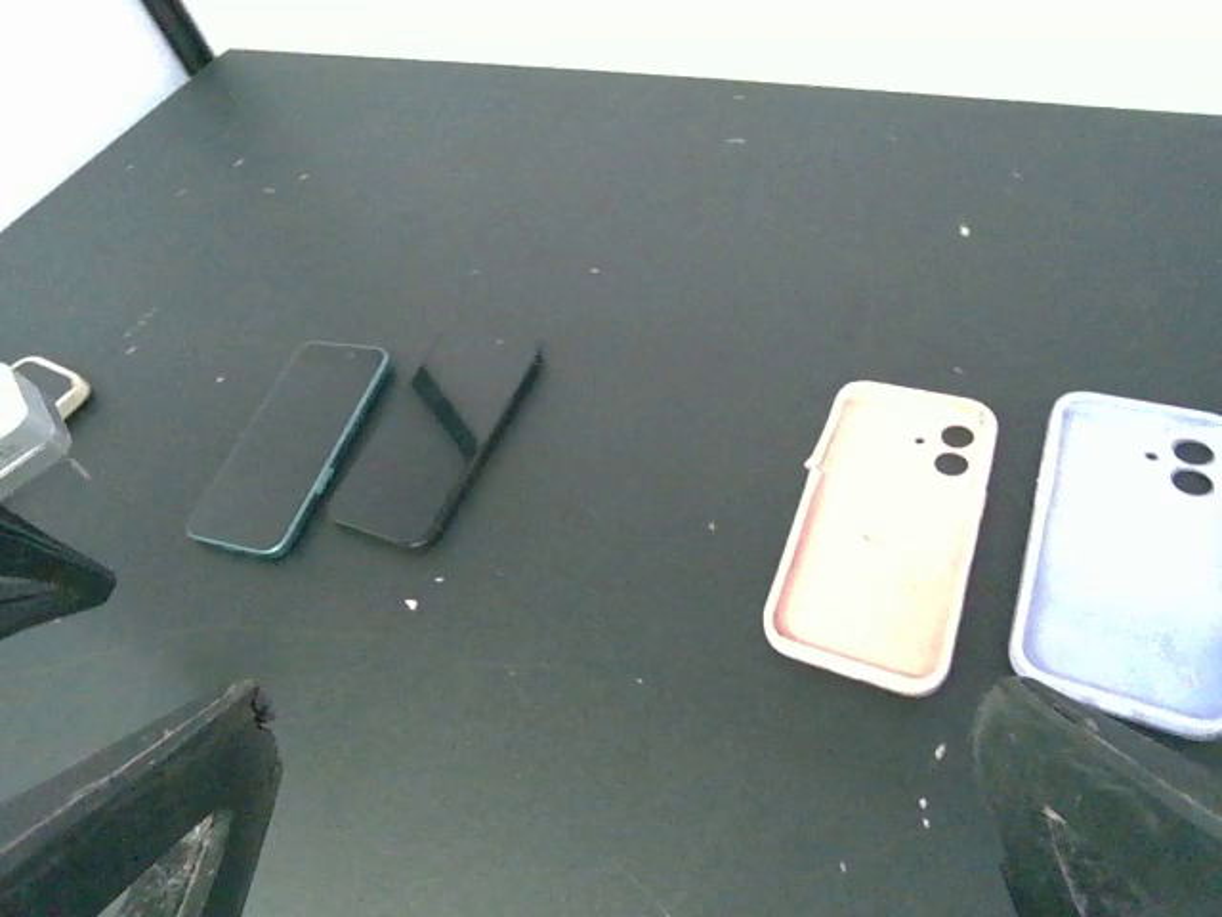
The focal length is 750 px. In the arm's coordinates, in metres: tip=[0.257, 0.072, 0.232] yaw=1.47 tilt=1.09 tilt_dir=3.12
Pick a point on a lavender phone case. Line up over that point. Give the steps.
Lavender phone case: at (1127, 554)
Going straight down, the gripper lands at: (718, 902)
Offset right in the image ≈ 0.183 m
Offset up in the image ≈ 0.125 m
Image right, in the arm's axes = (cos(yaw), sin(yaw)) = (cos(1.47), sin(1.47)) = (0.101, 0.995)
Image up, in the arm's axes = (-sin(yaw), cos(yaw)) = (-0.995, 0.101)
Move = offset right × image right + offset up × image up = 0.183 × (0.101, 0.995) + 0.125 × (-0.995, 0.101) = (-0.106, 0.195) m
Target = tip + move = (0.257, 0.072) + (-0.106, 0.195) = (0.151, 0.267) m
Length of the move = √((-0.106)² + 0.195²) = 0.222 m
Lined up before moving (within 0.02 m)? 0.222 ≥ 0.02, so no
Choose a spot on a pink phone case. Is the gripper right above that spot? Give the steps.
Pink phone case: at (883, 535)
Going straight down, the gripper lands at: (718, 902)
Offset right in the image ≈ 0.087 m
Offset up in the image ≈ 0.144 m
Image right, in the arm's axes = (cos(yaw), sin(yaw)) = (cos(1.47), sin(1.47)) = (0.101, 0.995)
Image up, in the arm's axes = (-sin(yaw), cos(yaw)) = (-0.995, 0.101)
Move = offset right × image right + offset up × image up = 0.087 × (0.101, 0.995) + 0.144 × (-0.995, 0.101) = (-0.134, 0.101) m
Target = tip + move = (0.257, 0.072) + (-0.134, 0.101) = (0.123, 0.173) m
Length of the move = √((-0.134)² + 0.101²) = 0.168 m
Lined up (within 0.02 m)? 0.168 ≥ 0.02, so no
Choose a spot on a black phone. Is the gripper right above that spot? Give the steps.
Black phone: at (440, 444)
Going straight down, the gripper lands at: (718, 902)
Offset right in the image ≈ -0.137 m
Offset up in the image ≈ 0.224 m
Image right, in the arm's axes = (cos(yaw), sin(yaw)) = (cos(1.47), sin(1.47)) = (0.101, 0.995)
Image up, in the arm's axes = (-sin(yaw), cos(yaw)) = (-0.995, 0.101)
Move = offset right × image right + offset up × image up = -0.137 × (0.101, 0.995) + 0.224 × (-0.995, 0.101) = (-0.237, -0.114) m
Target = tip + move = (0.257, 0.072) + (-0.237, -0.114) = (0.020, -0.042) m
Length of the move = √((-0.237)² + (-0.114)²) = 0.263 m
Lined up (within 0.02 m)? 0.263 ≥ 0.02, so no
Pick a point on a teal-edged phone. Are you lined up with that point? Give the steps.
Teal-edged phone: at (287, 446)
Going straight down, the gripper lands at: (718, 902)
Offset right in the image ≈ -0.236 m
Offset up in the image ≈ 0.236 m
Image right, in the arm's axes = (cos(yaw), sin(yaw)) = (cos(1.47), sin(1.47)) = (0.101, 0.995)
Image up, in the arm's axes = (-sin(yaw), cos(yaw)) = (-0.995, 0.101)
Move = offset right × image right + offset up × image up = -0.236 × (0.101, 0.995) + 0.236 × (-0.995, 0.101) = (-0.259, -0.211) m
Target = tip + move = (0.257, 0.072) + (-0.259, -0.211) = (-0.002, -0.139) m
Length of the move = √((-0.259)² + (-0.211)²) = 0.334 m
Lined up (within 0.02 m)? 0.334 ≥ 0.02, so no
